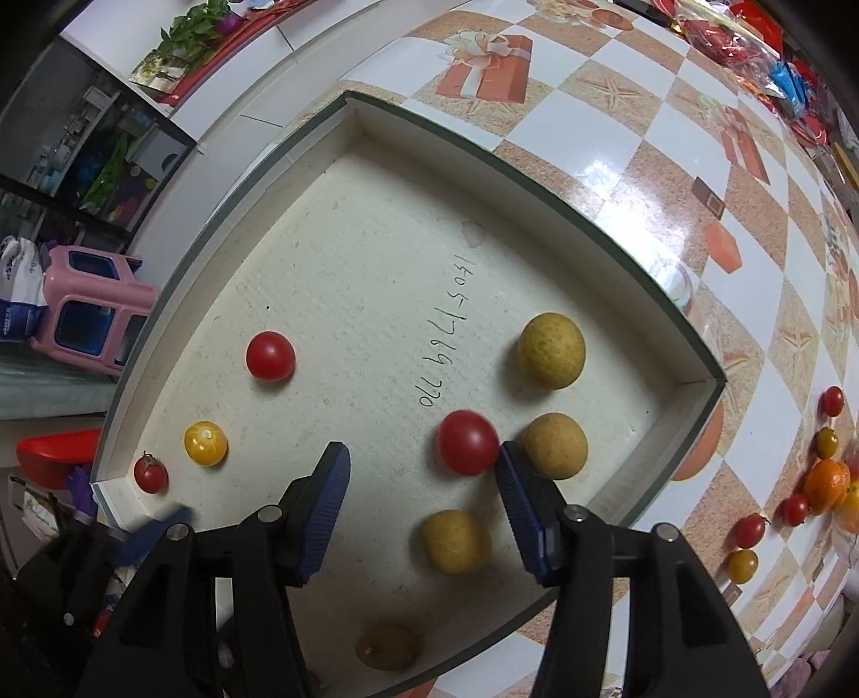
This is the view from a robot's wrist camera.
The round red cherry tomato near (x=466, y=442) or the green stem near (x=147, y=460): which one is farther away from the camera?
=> The green stem.
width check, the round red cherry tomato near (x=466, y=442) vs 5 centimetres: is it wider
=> No.
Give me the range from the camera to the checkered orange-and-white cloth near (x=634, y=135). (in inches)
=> About 5.0 inches.
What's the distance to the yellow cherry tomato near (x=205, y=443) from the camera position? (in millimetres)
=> About 126 millimetres.
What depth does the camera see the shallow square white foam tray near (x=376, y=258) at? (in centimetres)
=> About 13.6 centimetres.
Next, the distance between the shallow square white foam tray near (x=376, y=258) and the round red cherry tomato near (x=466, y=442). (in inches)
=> About 3.3 inches.
